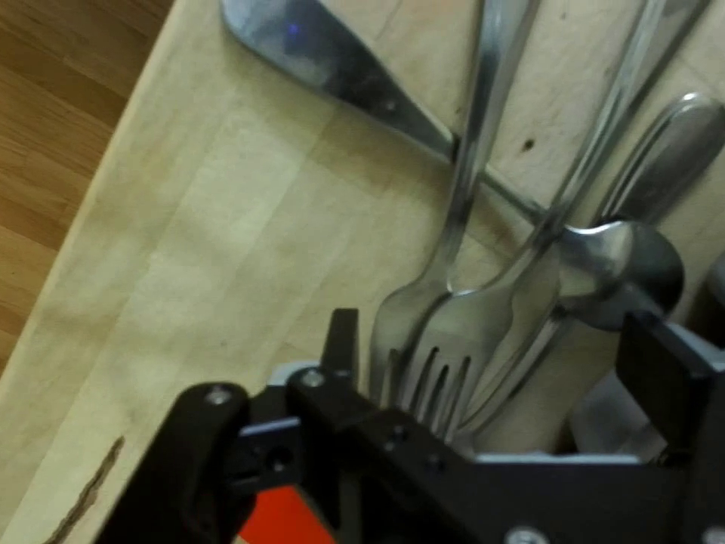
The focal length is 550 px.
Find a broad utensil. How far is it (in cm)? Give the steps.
Pixel: (291, 31)
Edge pixels: (327, 95), (363, 42)
Span in the image = √((363 − 327)² + (95 − 42)²) = 64 px
Real span ≈ 1.6 cm
Distance from the camera = focal length × real span / span in the image = 550 × 1.6 / 64 = 13.8 cm
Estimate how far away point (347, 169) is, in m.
0.153
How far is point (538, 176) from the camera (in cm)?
16.0
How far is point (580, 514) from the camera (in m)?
0.084
